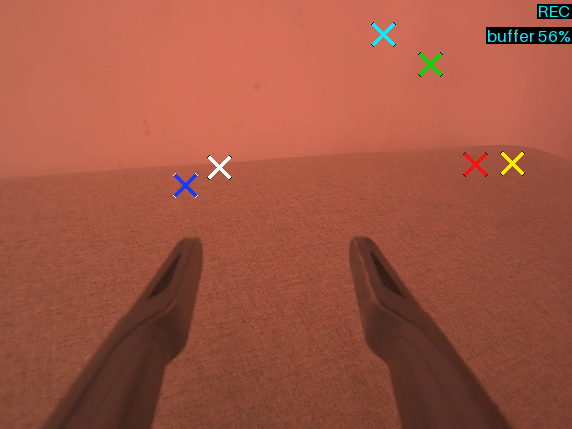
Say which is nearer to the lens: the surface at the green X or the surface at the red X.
surface at the red X

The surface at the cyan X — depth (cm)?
45

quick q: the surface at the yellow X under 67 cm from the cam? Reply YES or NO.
YES.

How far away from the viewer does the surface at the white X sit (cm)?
33

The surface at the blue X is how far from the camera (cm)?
29

